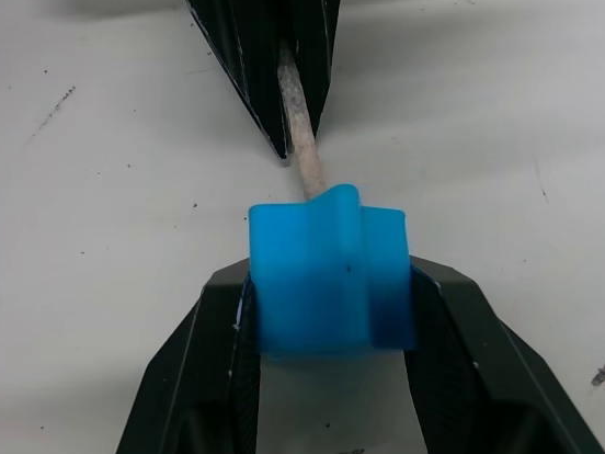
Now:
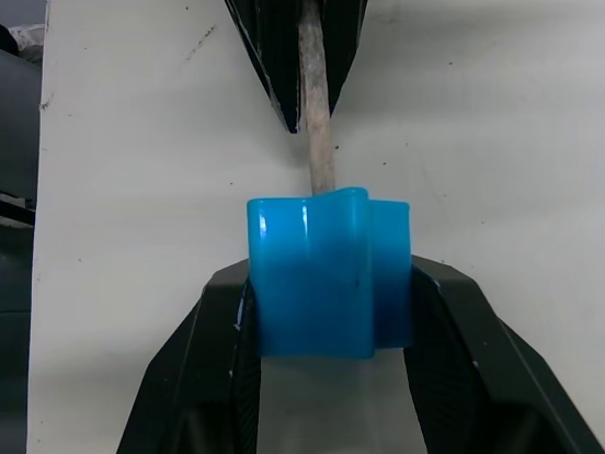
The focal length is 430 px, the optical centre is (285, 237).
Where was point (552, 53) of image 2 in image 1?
[430, 115]
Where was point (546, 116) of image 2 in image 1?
[424, 183]
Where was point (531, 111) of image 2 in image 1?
[407, 178]
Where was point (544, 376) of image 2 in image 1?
on the gripper
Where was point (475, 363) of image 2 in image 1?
on the gripper
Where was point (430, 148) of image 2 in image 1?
hidden
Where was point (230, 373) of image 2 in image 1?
on the gripper
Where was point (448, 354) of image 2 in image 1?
on the gripper
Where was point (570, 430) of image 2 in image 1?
on the gripper
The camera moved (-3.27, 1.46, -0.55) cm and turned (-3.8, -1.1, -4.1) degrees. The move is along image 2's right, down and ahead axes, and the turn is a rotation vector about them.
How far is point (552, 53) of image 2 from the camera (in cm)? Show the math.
Same point in image 1: (430, 115)
Lens distortion: too large to triangulate
Depth ≈ 12.5 cm
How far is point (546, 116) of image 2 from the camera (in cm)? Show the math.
Same point in image 1: (424, 183)
Lens distortion: small
Without the rotation = (424, 183) rotated by (3.8, 1.1, 4.1) degrees = (439, 164)
Parallax in x = 439 - 546 = -107 px
Pixels from centre = 439 - 285 = 154 px
Depth = (focal length × move right - pixels from centre × move ahead) / parallax = (430 × (-3.27) - 154 × (-0.55)) / (-107) = (-1406.1 - (-84.7)) / (-107) = -1321.4 / (-107) = 12.3 cm
